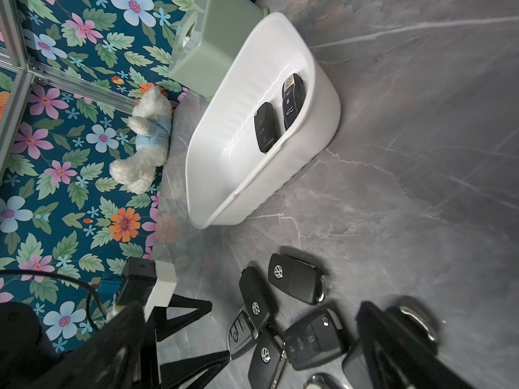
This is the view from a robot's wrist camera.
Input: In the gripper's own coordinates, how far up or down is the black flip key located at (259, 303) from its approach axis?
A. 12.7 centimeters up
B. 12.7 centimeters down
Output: B. 12.7 centimeters down
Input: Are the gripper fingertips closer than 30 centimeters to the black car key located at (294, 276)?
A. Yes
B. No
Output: A. Yes
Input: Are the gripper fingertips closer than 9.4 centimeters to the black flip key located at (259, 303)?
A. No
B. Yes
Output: A. No
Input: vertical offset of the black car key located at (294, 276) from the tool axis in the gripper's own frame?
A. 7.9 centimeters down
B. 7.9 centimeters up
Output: A. 7.9 centimeters down
